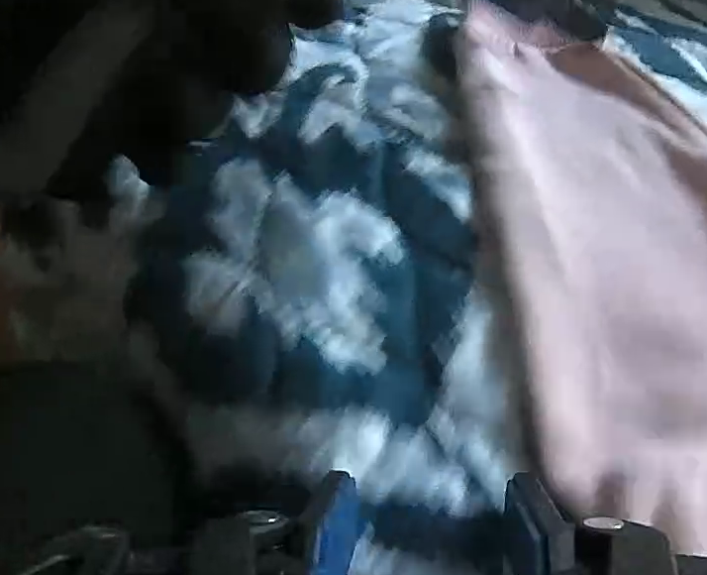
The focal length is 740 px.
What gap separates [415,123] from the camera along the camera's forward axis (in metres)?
0.276

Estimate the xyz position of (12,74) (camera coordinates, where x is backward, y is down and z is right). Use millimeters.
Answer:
(-186, -59, -96)

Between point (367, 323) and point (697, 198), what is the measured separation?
0.121 meters

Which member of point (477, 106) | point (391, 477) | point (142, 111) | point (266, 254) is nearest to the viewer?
point (391, 477)

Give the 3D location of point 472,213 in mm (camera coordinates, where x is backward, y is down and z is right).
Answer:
(-234, -24, 38)

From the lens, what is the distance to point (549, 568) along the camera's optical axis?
0.298 ft

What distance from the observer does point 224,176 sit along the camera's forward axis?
0.253 meters

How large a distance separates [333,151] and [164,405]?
4.30 inches

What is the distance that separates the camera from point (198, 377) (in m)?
0.203

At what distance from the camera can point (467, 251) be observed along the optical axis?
221 mm

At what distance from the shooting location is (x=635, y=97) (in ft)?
0.919

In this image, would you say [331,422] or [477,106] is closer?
[331,422]

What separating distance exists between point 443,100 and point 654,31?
156 millimetres

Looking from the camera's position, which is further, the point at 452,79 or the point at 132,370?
the point at 452,79

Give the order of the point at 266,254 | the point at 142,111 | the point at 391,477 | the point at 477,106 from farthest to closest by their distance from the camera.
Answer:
1. the point at 477,106
2. the point at 266,254
3. the point at 142,111
4. the point at 391,477

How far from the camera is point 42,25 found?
0.181 metres

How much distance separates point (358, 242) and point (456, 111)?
88 millimetres

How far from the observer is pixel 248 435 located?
0.184 metres

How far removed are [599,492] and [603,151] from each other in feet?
0.493

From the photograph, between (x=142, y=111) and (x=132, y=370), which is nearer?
(x=142, y=111)

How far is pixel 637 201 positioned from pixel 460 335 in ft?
0.288

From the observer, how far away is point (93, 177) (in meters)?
0.202

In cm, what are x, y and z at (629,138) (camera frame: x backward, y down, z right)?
(-26.4, -5.8, 10.4)
